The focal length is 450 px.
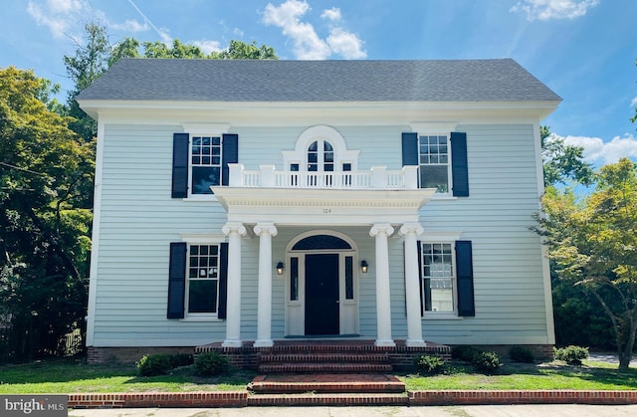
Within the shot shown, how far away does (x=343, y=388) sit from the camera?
8406 mm

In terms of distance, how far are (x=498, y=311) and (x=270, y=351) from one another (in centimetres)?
663

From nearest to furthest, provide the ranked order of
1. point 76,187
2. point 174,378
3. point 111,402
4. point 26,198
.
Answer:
point 111,402 < point 174,378 < point 26,198 < point 76,187

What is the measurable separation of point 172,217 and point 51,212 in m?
6.33

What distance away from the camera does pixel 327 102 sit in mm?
12914

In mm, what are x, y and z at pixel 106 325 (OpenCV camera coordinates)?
(-5826, 3235, 12305)

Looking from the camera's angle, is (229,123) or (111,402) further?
(229,123)

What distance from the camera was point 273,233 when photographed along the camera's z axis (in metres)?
10.9

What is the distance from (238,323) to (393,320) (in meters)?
4.39

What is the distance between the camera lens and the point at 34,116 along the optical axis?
14.5 m

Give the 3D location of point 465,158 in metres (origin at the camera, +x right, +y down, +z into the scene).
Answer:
(4.32, -1.46, 13.13)

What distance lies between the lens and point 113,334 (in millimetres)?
12281

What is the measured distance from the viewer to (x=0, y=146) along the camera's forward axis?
13.5 metres

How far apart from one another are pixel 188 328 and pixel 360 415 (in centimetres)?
666

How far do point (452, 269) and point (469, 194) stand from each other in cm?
222

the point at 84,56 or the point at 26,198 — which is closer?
the point at 26,198

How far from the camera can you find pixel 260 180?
11133mm

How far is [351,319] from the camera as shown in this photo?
41.5 feet

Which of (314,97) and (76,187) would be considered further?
(76,187)

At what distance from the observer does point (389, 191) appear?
424 inches

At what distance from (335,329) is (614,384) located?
6.57 m

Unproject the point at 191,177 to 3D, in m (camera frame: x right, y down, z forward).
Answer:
(-3.69, -0.90, 13.00)

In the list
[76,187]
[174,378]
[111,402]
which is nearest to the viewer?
[111,402]
